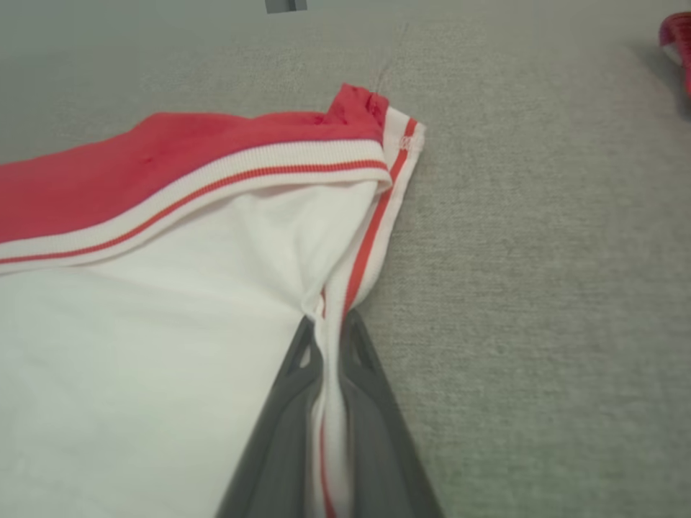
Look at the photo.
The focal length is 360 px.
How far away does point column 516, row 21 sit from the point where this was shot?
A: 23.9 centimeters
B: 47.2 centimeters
A: 23.9 centimeters
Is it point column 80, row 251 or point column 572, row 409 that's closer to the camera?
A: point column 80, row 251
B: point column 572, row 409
B: point column 572, row 409
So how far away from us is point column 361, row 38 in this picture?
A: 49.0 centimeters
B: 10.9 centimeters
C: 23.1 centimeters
C: 23.1 centimeters
